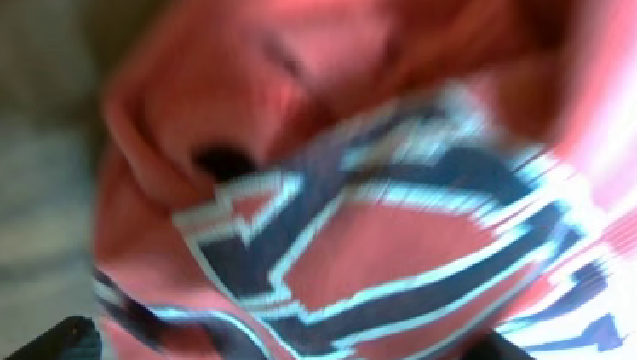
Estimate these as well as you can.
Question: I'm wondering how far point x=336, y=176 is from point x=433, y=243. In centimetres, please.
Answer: About 1.6 centimetres apart.

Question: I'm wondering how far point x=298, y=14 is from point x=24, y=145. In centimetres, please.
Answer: About 6.6 centimetres apart.

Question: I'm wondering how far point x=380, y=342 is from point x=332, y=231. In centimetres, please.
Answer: About 1.9 centimetres apart.

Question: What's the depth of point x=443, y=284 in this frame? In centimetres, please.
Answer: Point x=443, y=284 sits about 7.8 centimetres away.

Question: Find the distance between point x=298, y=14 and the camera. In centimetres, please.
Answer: Looks like 10.9 centimetres.

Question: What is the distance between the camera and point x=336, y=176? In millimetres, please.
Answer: Around 75 millimetres.

